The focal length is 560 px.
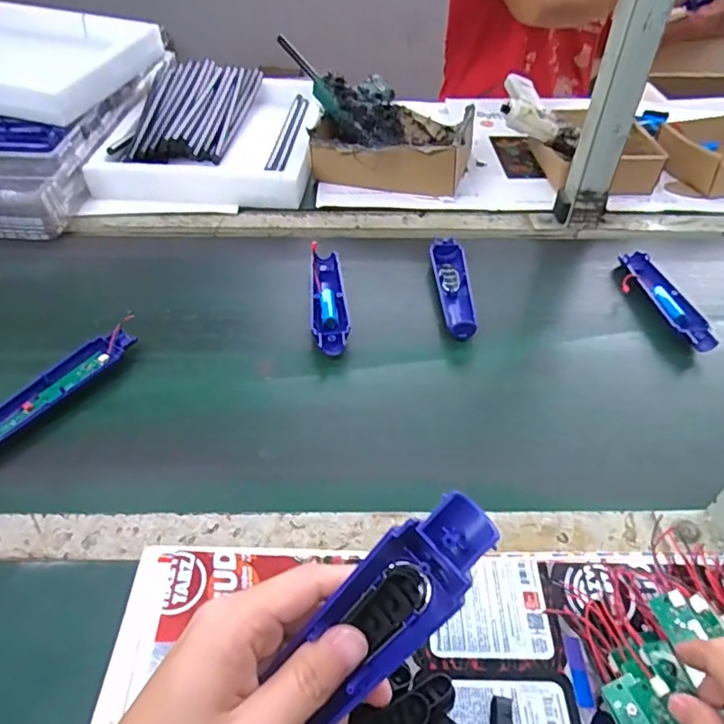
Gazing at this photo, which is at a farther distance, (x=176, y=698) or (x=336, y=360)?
(x=336, y=360)

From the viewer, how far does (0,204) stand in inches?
27.64

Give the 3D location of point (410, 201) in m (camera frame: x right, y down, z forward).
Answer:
(0.066, -0.220, 0.766)

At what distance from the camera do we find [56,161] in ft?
2.337

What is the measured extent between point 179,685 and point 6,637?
22.9 cm

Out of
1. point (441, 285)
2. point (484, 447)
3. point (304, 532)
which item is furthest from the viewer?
point (441, 285)

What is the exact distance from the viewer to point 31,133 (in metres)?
0.796

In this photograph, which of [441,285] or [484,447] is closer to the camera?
[484,447]

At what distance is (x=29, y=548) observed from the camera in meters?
0.410

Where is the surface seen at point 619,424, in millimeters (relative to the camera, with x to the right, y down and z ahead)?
(260, 63, 565)

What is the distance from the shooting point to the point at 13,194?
70.9cm

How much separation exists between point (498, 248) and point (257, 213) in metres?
0.320

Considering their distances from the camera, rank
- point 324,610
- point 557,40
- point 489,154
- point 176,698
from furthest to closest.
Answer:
point 557,40
point 489,154
point 324,610
point 176,698

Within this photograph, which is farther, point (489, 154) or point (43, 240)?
point (489, 154)

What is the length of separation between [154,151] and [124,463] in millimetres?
485

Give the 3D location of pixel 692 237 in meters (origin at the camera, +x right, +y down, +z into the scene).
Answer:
(0.435, -0.164, 0.737)

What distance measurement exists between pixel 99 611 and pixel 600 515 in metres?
0.370

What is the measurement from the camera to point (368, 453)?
52.1cm

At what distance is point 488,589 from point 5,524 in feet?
1.174

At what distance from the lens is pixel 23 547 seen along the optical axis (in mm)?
409

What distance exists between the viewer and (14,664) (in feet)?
1.149

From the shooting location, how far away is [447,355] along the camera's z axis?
587mm

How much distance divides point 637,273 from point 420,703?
54.4cm
